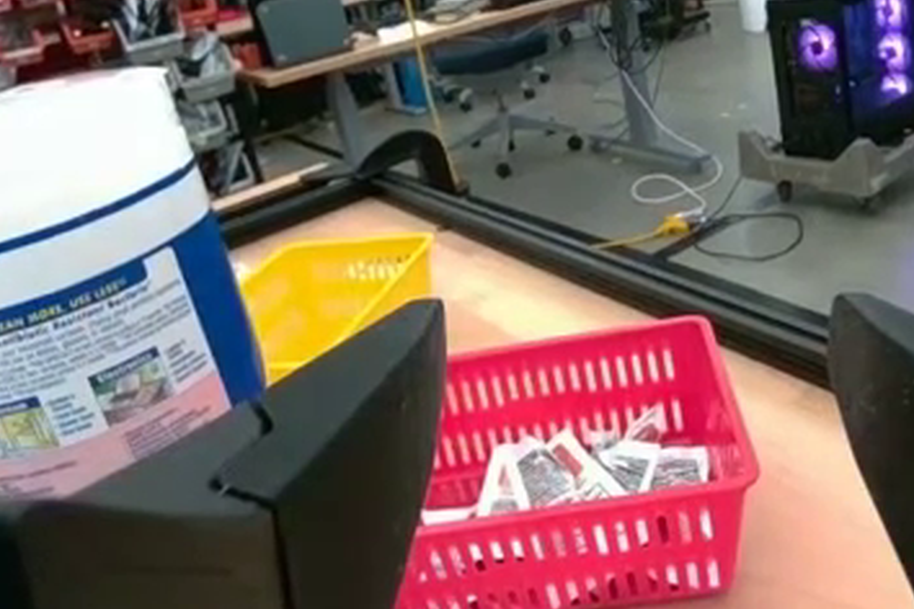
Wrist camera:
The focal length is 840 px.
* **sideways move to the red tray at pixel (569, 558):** 0.2 inches left
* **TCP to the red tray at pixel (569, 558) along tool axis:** 5.5 inches
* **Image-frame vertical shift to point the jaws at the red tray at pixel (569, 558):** down
